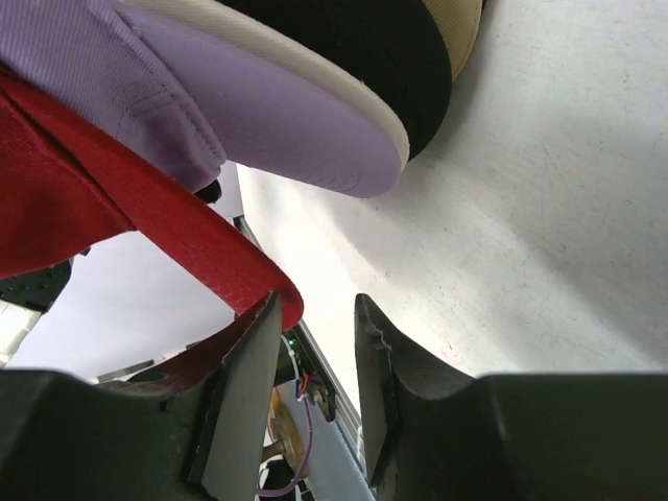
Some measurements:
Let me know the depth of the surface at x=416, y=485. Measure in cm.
5.6 centimeters
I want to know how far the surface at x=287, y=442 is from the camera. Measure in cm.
79.2 centimeters
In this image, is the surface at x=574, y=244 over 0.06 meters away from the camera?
yes
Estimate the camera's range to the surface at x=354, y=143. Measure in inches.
5.5 inches
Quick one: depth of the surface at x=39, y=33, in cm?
8.7 centimeters
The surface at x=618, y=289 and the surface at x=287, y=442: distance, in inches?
30.4 inches
